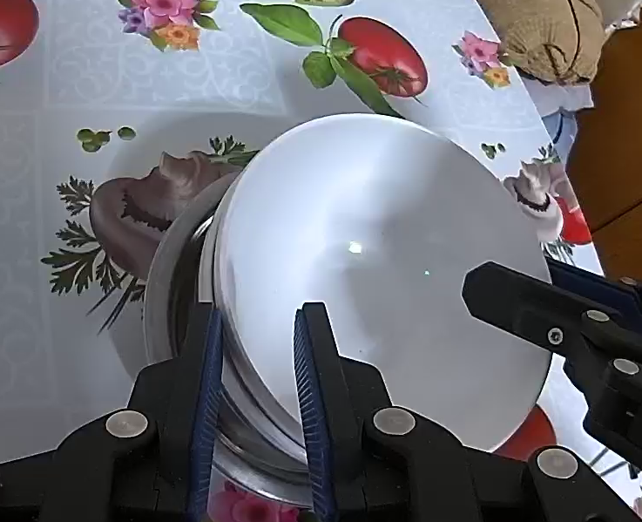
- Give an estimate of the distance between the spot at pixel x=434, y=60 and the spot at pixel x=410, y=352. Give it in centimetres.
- 24.6 cm.
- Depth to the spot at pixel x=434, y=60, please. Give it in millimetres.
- 352 mm.
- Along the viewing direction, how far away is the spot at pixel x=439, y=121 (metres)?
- 0.326 m.
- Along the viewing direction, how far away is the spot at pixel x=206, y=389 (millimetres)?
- 93 mm.
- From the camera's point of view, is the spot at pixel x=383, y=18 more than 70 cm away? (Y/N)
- N.
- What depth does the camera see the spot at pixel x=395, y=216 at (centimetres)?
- 18.6 cm.
